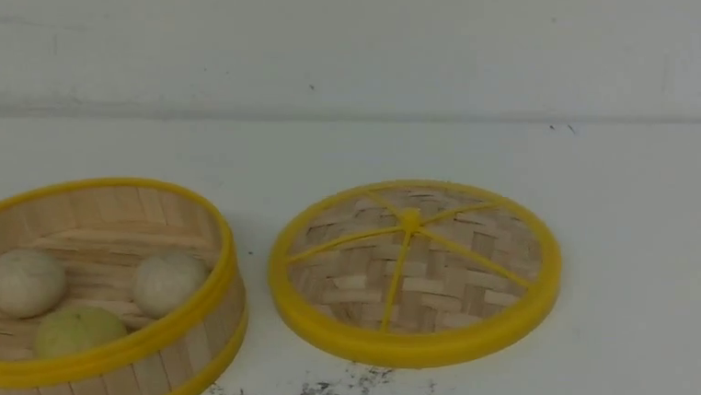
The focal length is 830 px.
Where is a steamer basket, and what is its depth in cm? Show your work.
Location: (414, 265)
Opposite edges: (270, 273), (559, 273)
Apparent span = 559 − 270 = 289 px
Actual span ≈ 21.1 cm
Depth = focal length × actual span ÷ apparent span = 830 × 21.1 ÷ 289 = 60.6 cm
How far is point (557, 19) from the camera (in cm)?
77.1
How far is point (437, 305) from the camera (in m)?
0.57
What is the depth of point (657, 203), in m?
0.69
